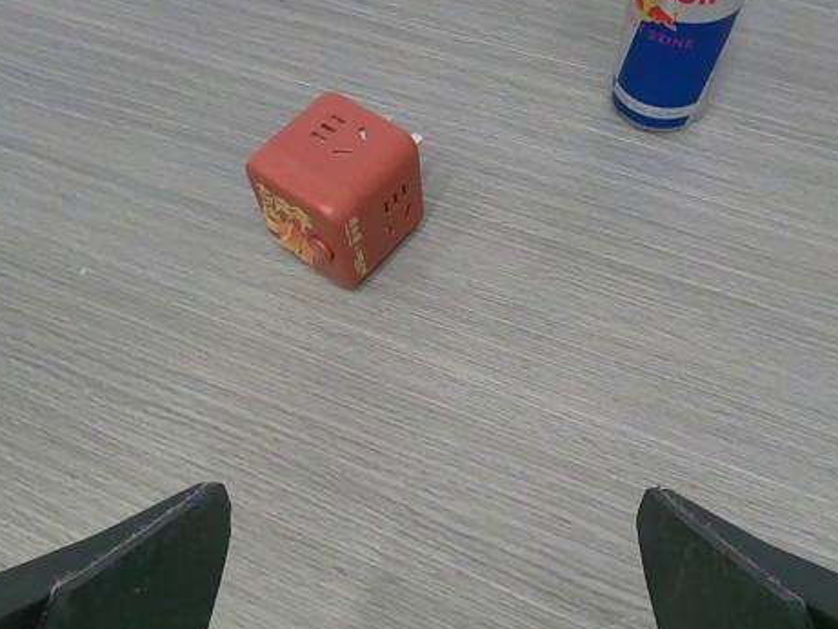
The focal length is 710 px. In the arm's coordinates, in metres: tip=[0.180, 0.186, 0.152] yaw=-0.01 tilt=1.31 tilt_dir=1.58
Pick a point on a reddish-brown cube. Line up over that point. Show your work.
Reddish-brown cube: pixel (335, 188)
Where the gripper would land: (459, 623)
Gap right in the image ≈ -0.049 m
Gap up in the image ≈ 0.167 m
Image right, in the arm's axes = (cos(yaw), sin(yaw)) = (cos(-0.01), sin(-0.01)) = (1.000, -0.010)
Image up, in the arm's axes = (-sin(yaw), cos(yaw)) = (0.010, 1.000)
Move = gap right × image right + gap up × image up = -0.049 × (1.000, -0.010) + 0.167 × (0.010, 1.000) = (-0.047, 0.167) m
Target = tip + move = (0.180, 0.186) + (-0.047, 0.167) = (0.133, 0.353) m
Distance to move = √((-0.047)² + 0.167²) = 0.173 m
Lined up to begin with (within 0.02 m)? 0.173 ≥ 0.02, so no
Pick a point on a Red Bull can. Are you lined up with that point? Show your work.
Red Bull can: pixel (675, 53)
Where the gripper would land: (459, 623)
Gap right in the image ≈ 0.105 m
Gap up in the image ≈ 0.250 m
Image right, in the arm's axes = (cos(yaw), sin(yaw)) = (cos(-0.01), sin(-0.01)) = (1.000, -0.010)
Image up, in the arm's axes = (-sin(yaw), cos(yaw)) = (0.010, 1.000)
Move = gap right × image right + gap up × image up = 0.105 × (1.000, -0.010) + 0.250 × (0.010, 1.000) = (0.107, 0.249) m
Target = tip + move = (0.180, 0.186) + (0.107, 0.249) = (0.287, 0.435) m
Distance to move = √(0.107² + 0.249²) = 0.271 m
Lined up (within 0.02 m)? 0.271 ≥ 0.02, so no
